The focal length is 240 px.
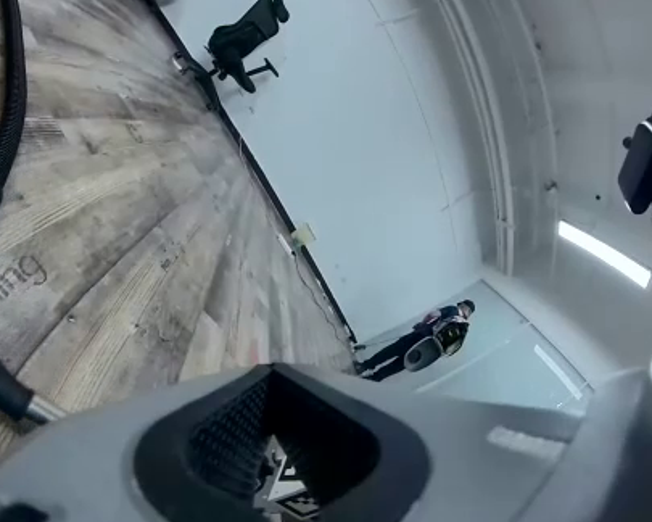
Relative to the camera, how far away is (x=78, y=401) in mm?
158

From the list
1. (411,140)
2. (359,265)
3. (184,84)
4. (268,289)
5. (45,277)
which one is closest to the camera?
(45,277)

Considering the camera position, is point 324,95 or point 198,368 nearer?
point 198,368

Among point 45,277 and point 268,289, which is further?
point 268,289

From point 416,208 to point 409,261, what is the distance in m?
0.82

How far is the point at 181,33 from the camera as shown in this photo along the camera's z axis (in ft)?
5.41

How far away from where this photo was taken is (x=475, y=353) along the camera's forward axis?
10.044 feet

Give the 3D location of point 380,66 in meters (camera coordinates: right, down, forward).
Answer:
(0.734, -2.177, 2.371)

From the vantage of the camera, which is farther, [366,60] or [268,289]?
[366,60]

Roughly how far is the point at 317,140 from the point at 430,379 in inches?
128.80

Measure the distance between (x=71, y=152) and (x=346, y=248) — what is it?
3.22m

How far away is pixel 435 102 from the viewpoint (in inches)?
106.82

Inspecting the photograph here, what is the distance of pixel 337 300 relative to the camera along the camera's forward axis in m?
3.80

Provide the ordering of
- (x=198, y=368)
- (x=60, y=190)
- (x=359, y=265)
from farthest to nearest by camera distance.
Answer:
(x=359, y=265) > (x=198, y=368) > (x=60, y=190)

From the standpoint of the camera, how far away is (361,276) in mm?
3670

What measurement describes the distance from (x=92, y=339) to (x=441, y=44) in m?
3.94

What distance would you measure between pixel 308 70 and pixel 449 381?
401.4 centimetres

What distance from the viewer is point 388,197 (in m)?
3.17

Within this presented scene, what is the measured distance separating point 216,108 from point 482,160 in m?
3.59

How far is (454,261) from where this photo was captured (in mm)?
3963

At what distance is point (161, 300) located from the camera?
37.1 centimetres

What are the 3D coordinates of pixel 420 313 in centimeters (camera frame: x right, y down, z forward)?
(169.6, 92.4, 435.4)

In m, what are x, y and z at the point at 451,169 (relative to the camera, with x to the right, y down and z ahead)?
(1.766, -1.205, 3.198)
